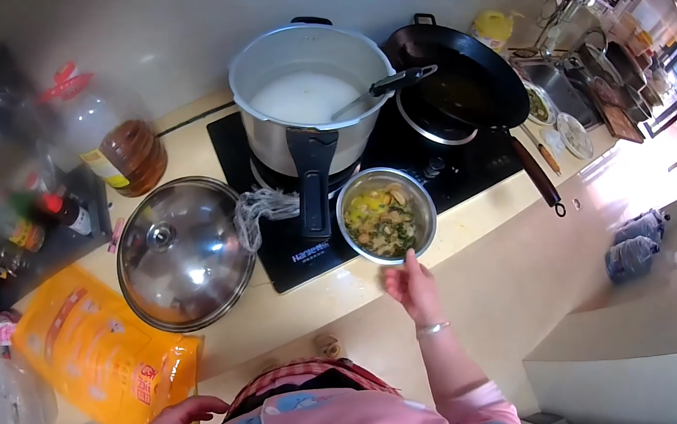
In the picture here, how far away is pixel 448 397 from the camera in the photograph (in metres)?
0.351

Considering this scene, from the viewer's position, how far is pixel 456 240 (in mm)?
640

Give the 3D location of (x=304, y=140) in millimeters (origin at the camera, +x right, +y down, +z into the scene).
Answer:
(-44, -95, 395)

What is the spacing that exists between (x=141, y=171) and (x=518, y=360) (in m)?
1.759

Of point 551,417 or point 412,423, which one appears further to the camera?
point 551,417

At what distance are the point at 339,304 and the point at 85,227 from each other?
567 millimetres

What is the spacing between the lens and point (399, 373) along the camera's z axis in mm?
1302

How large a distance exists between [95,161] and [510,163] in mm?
965

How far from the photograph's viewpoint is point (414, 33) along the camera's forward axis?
655mm

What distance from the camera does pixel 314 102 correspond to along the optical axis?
561mm

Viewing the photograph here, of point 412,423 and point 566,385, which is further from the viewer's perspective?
point 566,385

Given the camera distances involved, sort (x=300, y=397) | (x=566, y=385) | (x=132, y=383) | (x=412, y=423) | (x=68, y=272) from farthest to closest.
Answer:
1. (x=566, y=385)
2. (x=68, y=272)
3. (x=132, y=383)
4. (x=300, y=397)
5. (x=412, y=423)

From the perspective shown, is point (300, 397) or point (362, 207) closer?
point (300, 397)

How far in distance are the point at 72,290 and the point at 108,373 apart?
0.720 feet

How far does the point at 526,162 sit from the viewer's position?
0.515 meters

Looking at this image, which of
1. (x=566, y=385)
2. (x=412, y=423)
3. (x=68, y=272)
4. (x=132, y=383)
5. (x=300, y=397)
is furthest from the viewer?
(x=566, y=385)

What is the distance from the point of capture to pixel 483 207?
2.263ft

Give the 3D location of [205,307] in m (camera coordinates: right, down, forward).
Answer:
(-0.262, 0.183, 0.539)

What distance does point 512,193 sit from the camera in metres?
0.735

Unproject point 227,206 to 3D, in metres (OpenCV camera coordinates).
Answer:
(-0.219, -0.013, 0.578)

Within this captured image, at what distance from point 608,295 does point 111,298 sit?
283.1 centimetres

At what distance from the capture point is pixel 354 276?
0.589 m

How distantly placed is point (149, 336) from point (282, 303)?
27.5cm
